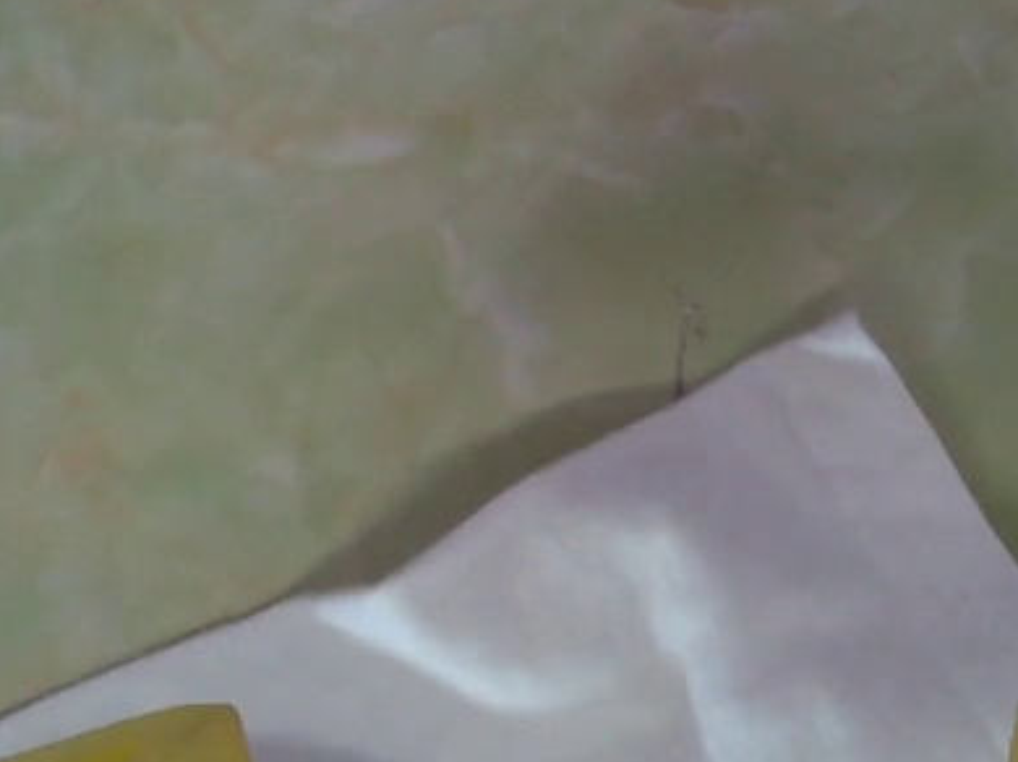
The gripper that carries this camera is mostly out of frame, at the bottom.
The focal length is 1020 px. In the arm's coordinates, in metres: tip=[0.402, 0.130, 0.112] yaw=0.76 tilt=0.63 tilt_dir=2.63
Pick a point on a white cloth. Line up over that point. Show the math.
White cloth: at (682, 711)
Going straight down, the gripper lands at: (740, 630)
Offset right in the image: about -0.011 m
Offset up in the image: about -0.014 m
Image right, in the arm's axes = (cos(yaw), sin(yaw)) = (cos(0.76), sin(0.76)) = (0.725, 0.689)
Image up, in the arm's axes = (-sin(yaw), cos(yaw)) = (-0.689, 0.725)
Move = offset right * image right + offset up * image up = -0.011 * (0.725, 0.689) + (-0.014) * (-0.689, 0.725) = (0.002, -0.018) m
Target = tip + move = (0.402, 0.130) + (0.002, -0.018) = (0.404, 0.112) m
Length of the move = sqrt(0.002^2 + (-0.018)^2) = 0.018 m
Lined up before moving (within 0.02 m)? 0.018 < 0.02, so yes
